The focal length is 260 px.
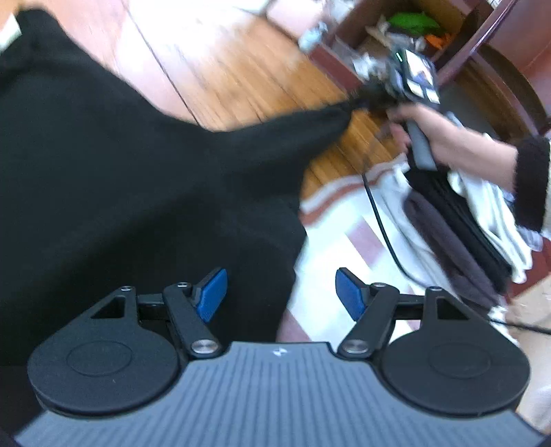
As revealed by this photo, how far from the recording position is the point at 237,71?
0.402 meters

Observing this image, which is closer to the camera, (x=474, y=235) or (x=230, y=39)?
(x=474, y=235)

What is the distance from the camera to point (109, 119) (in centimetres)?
18.8

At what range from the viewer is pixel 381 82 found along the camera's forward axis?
300 millimetres

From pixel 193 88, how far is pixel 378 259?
1.085 ft

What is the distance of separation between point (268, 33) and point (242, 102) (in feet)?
2.116

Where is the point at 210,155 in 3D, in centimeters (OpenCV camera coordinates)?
(-6.8, -6.3, 23.6)

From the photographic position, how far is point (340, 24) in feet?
2.535

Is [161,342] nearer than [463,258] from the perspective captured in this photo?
Yes

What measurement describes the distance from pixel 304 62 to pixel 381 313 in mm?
868

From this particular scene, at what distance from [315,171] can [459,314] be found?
0.294 meters

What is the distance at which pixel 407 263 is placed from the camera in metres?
0.360

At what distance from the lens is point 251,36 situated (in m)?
0.601

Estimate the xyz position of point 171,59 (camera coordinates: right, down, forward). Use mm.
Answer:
(-164, -242, 305)

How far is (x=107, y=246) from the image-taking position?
0.468ft

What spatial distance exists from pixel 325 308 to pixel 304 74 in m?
0.645

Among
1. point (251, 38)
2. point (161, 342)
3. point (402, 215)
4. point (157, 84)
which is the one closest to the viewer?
point (161, 342)

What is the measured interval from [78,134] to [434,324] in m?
0.264

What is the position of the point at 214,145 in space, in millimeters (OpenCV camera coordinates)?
(-67, -76, 246)

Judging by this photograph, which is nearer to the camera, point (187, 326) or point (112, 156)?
point (187, 326)

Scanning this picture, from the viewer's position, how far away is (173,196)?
0.189m

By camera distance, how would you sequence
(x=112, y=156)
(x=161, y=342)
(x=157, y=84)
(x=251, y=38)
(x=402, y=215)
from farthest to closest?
(x=251, y=38) > (x=402, y=215) > (x=157, y=84) > (x=112, y=156) > (x=161, y=342)

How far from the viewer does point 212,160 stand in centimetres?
23.3
